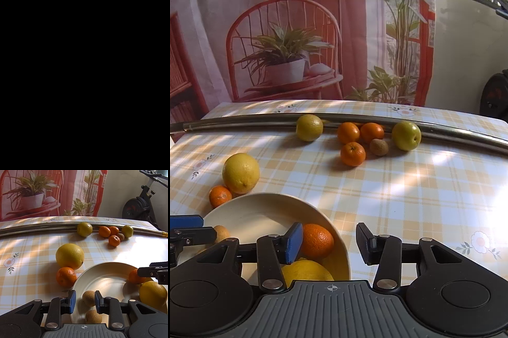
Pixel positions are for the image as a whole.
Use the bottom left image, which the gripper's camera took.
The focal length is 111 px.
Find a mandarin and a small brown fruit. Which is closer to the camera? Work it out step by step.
Mandarin: at (66, 276), depth: about 19.0 cm
Small brown fruit: at (88, 298), depth: about 16.1 cm
Depths: 16.1 < 19.0
Answer: small brown fruit
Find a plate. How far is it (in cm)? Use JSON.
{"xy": [101, 275], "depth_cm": 23.3}
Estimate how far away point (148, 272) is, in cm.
17.5
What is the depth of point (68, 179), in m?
0.574
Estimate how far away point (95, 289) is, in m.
0.213
